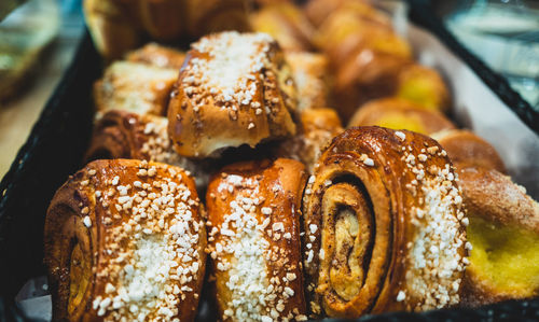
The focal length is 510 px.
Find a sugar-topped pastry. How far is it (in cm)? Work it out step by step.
Position in the image: (231, 95)
Opposite edges: (173, 140), (282, 54)
Size in pixels = √((282 − 173)² + (140 − 54)²) = 139 px
True size ≈ 8.1 cm
Depth = focal length × true size ÷ size in pixels = 510 × 8.1 ÷ 139 = 29.7 cm
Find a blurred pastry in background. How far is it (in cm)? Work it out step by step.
Position in the image: (140, 142)
Opposite edges: (94, 125), (211, 171)
Size in pixels = √((211 − 94)² + (171 − 125)²) = 126 px
True size ≈ 7.8 cm
Depth = focal length × true size ÷ size in pixels = 510 × 7.8 ÷ 126 = 31.6 cm
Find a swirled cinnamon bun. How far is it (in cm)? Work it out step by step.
Position in the image: (383, 226)
Opposite edges: (378, 312), (387, 129)
Size in pixels = √((387 − 378)² + (312 − 129)²) = 183 px
True size ≈ 9.0 cm
Depth = focal length × true size ÷ size in pixels = 510 × 9.0 ÷ 183 = 25.1 cm
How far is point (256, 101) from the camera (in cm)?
28.8
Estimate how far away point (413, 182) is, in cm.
24.3
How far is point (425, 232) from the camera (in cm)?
24.1
